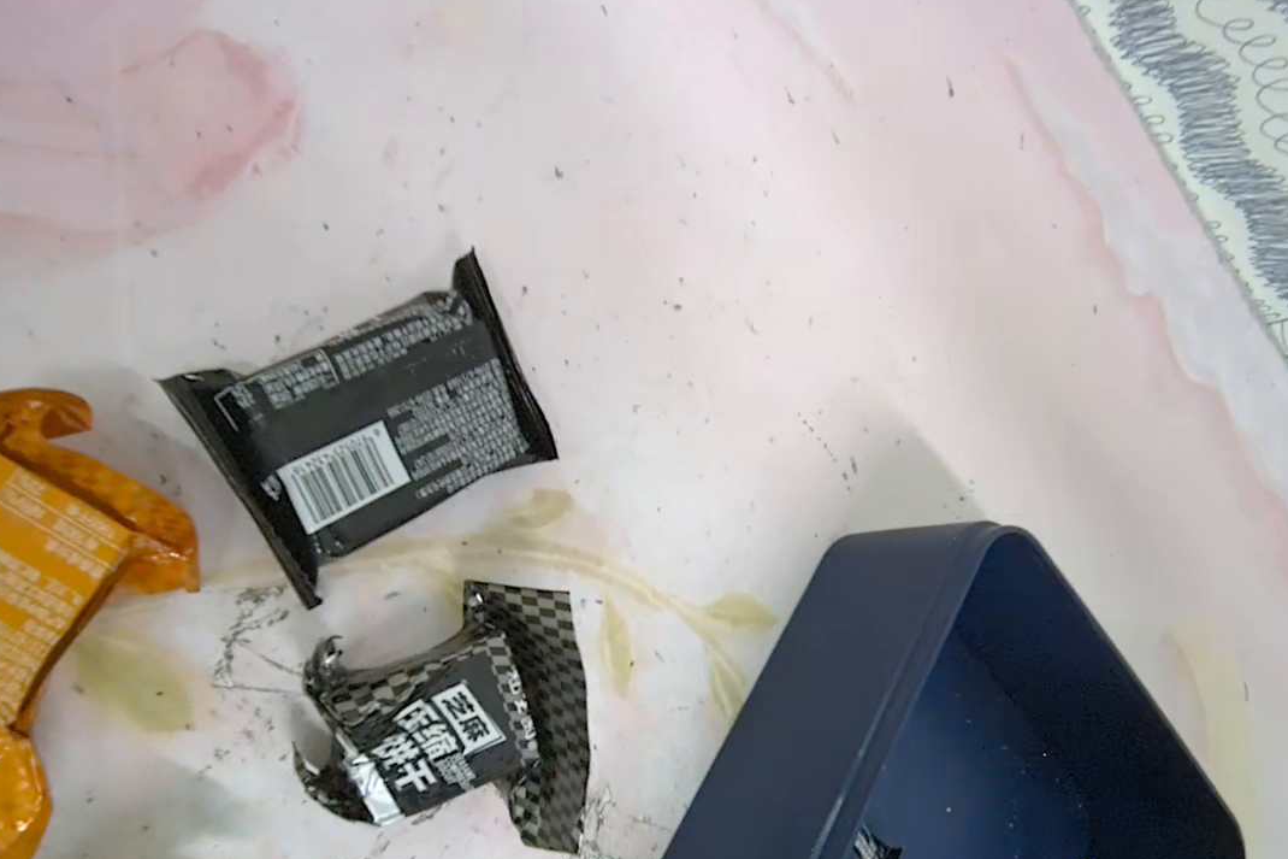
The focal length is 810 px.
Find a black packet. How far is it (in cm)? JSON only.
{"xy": [353, 433], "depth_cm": 18.5}
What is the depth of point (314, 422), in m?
0.180
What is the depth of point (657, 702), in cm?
23.9
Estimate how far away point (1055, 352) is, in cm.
35.9
